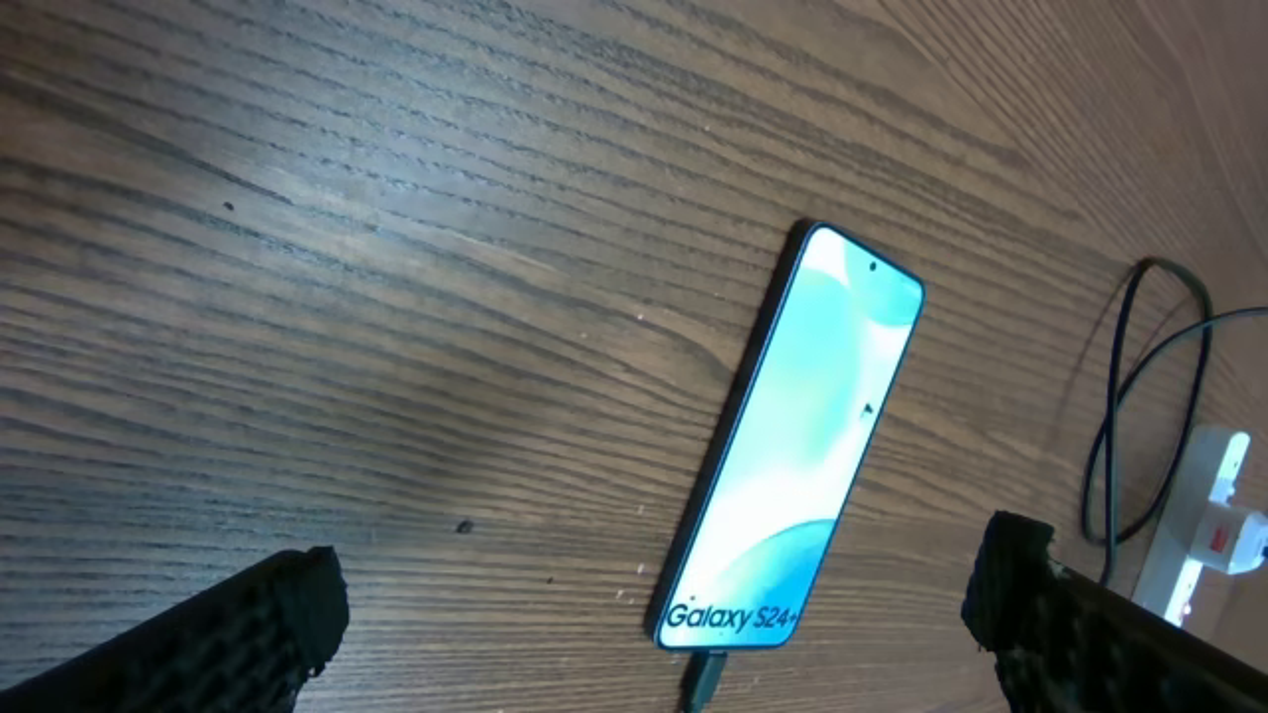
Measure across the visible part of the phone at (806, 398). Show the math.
Real size ~ 15.6 cm
Edge pixels: (713, 648), (864, 246)
Apparent size = sqrt((864 - 713)**2 + (648 - 246)**2) = 429 px
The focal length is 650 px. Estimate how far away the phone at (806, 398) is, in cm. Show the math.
Distance = focal length * real size / apparent size = 650 * 15.6 / 429 = 23.6 cm
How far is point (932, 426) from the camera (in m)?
0.30
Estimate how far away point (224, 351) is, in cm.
13.5
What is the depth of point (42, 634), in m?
0.13
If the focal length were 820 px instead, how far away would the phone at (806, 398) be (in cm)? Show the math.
Distance = focal length * real size / apparent size = 820 * 15.6 / 429 = 29.8 cm
